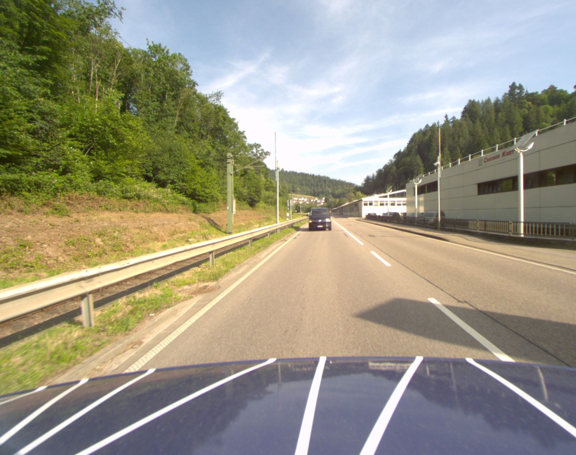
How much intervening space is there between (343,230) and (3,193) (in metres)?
20.0

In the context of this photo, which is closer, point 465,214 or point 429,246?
point 429,246

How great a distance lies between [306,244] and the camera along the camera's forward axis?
14.6 meters

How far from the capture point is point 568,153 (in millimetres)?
15775

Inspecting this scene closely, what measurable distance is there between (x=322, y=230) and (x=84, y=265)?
621 inches

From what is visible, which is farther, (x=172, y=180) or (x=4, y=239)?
(x=172, y=180)

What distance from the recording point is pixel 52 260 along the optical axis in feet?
43.2

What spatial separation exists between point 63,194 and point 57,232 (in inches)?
173

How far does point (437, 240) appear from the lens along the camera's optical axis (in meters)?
13.7

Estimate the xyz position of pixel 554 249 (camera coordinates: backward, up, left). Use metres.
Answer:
(-9.07, -0.82, -9.58)

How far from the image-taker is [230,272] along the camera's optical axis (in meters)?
8.01

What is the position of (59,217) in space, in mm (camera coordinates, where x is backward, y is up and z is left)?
(-16273, 582, 11487)

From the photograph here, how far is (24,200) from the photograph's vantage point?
51.6 ft

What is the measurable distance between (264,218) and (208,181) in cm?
1880

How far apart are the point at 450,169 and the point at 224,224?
2785cm

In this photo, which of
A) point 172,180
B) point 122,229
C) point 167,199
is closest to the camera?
point 122,229

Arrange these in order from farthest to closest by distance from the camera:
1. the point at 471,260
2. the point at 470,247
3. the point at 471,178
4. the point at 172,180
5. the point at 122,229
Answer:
1. the point at 172,180
2. the point at 471,178
3. the point at 122,229
4. the point at 470,247
5. the point at 471,260

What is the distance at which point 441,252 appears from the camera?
10217 millimetres

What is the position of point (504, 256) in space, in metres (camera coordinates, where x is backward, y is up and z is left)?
(-8.43, -0.96, -7.03)

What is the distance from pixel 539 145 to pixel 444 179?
52.8 ft

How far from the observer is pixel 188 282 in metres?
7.33

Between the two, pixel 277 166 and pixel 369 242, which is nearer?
pixel 369 242

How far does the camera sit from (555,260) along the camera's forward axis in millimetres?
7664
